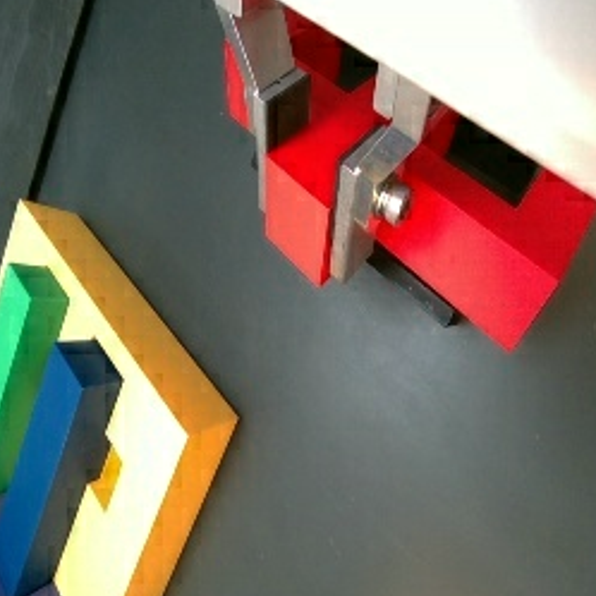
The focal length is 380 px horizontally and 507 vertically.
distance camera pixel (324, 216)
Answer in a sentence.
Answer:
Judging by eye, pixel (324, 216) is 13.4 cm from the camera.
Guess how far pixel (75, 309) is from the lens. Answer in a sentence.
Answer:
The range from the camera to pixel (75, 309) is 26.7 cm.
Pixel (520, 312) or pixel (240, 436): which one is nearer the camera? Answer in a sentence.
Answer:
Of pixel (240, 436) and pixel (520, 312), the one nearer the lens is pixel (520, 312).
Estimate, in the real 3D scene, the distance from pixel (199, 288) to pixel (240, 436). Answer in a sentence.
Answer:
A straight line from pixel (199, 288) to pixel (240, 436) would be 8.9 cm long.
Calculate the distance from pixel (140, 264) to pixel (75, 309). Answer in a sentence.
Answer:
Pixel (140, 264) and pixel (75, 309) sit about 6.2 cm from each other.
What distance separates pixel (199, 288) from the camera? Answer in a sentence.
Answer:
The range from the camera to pixel (199, 288) is 28.4 cm.
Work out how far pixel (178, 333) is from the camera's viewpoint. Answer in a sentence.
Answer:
The camera sees pixel (178, 333) at a depth of 29.2 cm.
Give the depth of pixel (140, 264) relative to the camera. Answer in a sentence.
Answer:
Pixel (140, 264) has a depth from the camera of 31.5 cm.
